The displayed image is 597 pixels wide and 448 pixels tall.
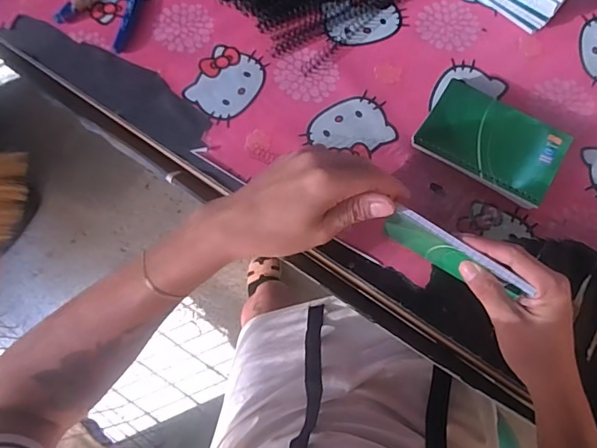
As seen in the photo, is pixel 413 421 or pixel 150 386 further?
pixel 150 386

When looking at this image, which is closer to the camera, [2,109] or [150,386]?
[150,386]

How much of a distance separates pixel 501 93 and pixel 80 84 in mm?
445

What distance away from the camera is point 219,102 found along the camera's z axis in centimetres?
50.2

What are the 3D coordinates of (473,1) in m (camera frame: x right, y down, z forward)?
(0.195, -0.247, 0.494)

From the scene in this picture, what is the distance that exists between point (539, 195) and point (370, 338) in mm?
299

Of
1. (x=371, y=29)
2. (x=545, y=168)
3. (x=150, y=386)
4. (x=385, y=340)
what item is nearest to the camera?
(x=545, y=168)

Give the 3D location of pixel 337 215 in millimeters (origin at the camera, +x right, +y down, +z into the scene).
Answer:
(31, -6, 341)

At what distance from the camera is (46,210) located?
5.023 feet

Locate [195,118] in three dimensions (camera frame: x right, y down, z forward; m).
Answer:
(-0.102, -0.108, 0.497)

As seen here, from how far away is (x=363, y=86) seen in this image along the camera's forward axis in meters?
0.481

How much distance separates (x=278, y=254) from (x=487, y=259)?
6.21 inches

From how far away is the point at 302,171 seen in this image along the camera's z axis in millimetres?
336

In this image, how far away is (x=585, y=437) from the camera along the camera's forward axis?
0.312 metres

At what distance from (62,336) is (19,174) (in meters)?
1.213

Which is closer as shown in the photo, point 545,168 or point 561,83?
point 545,168

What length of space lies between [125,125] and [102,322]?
0.238 metres

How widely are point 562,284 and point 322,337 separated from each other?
36.3 cm

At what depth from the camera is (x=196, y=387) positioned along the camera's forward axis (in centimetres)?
132.6

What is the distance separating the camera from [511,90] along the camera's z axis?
456 millimetres

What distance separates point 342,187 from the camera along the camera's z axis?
13.04 inches

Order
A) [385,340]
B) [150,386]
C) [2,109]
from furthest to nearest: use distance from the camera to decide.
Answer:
[2,109] > [150,386] > [385,340]

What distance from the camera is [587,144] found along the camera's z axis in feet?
1.391
